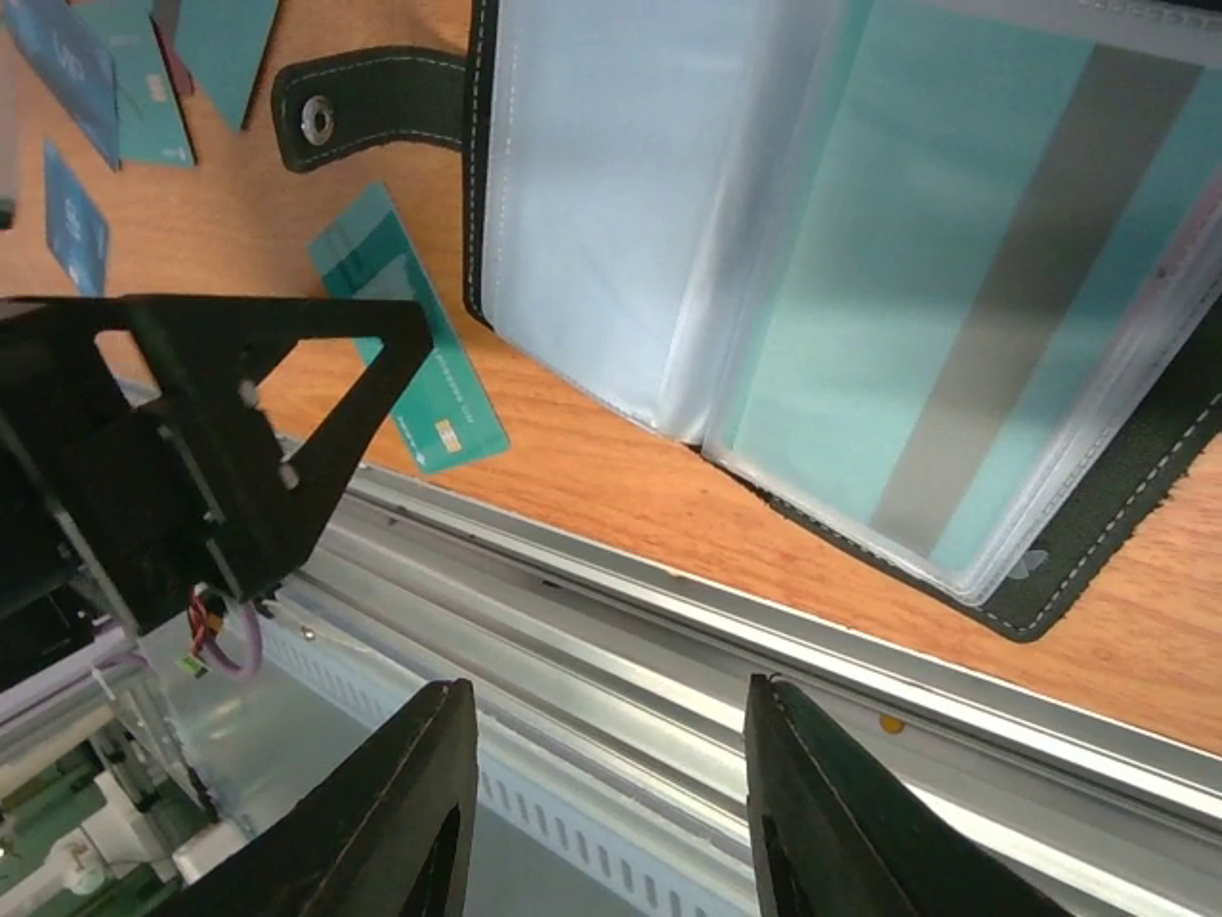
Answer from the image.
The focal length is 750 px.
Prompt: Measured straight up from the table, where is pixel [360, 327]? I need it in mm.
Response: 29

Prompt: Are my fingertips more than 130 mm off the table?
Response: no

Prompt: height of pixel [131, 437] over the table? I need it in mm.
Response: 89

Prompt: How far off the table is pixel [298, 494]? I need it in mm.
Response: 63

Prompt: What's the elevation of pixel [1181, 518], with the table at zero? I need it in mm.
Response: 0

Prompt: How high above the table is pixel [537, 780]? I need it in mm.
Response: 0

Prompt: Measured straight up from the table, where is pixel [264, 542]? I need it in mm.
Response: 76

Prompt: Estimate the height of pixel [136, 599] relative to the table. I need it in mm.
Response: 102

